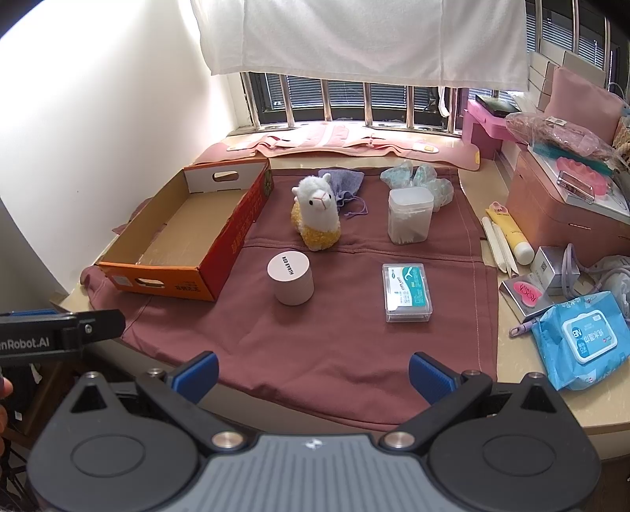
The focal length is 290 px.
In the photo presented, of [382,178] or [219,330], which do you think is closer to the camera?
[219,330]

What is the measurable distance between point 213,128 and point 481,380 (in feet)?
3.48

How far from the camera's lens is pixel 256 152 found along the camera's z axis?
0.77 m

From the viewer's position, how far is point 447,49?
1.681 ft

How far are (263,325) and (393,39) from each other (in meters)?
0.75

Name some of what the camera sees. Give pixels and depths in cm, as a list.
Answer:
- white cloth (354, 35): 55.4 cm
- maroon cloth (315, 354): 33.5 cm

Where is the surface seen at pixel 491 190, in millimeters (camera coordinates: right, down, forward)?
(383, -204, 529)

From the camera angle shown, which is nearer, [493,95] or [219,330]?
[219,330]

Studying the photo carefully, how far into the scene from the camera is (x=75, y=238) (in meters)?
0.48

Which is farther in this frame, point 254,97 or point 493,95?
point 254,97

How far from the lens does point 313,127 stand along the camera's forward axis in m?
0.82

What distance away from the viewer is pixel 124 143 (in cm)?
55.1

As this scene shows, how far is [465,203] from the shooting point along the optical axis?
1.631 ft

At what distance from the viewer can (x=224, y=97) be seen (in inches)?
34.48

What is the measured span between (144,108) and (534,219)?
89.9cm

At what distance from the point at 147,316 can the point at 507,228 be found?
1.974 feet

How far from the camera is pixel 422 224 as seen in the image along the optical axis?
0.41 meters

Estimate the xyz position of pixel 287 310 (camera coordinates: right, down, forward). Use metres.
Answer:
(-0.036, 0.033, 0.383)
